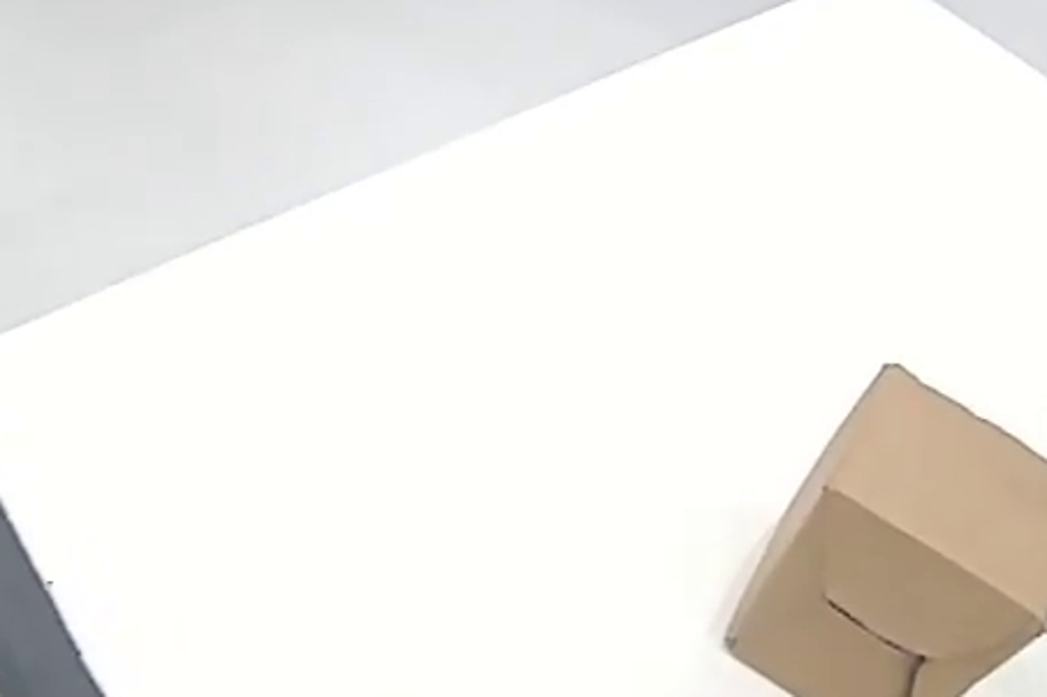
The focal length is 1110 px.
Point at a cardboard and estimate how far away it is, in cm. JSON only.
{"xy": [913, 568], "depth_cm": 33.2}
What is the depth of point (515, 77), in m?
1.744
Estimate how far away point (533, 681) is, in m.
0.349
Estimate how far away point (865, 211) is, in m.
0.599
